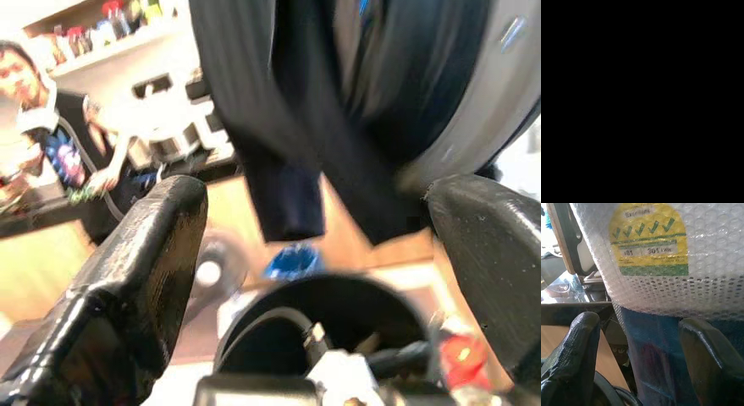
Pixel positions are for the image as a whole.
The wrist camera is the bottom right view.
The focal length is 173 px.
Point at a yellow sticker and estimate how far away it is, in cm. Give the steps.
Location: (648, 241)
Edge pixels: (610, 239), (686, 239)
Span in pixels = 686 − 610 = 76 px
Actual span ≈ 7.9 cm
Distance = focal length × actual span / span in pixels = 173 × 7.9 / 76 = 18.0 cm
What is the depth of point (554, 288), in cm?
62.5
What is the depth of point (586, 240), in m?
0.207
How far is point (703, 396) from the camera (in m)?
0.075
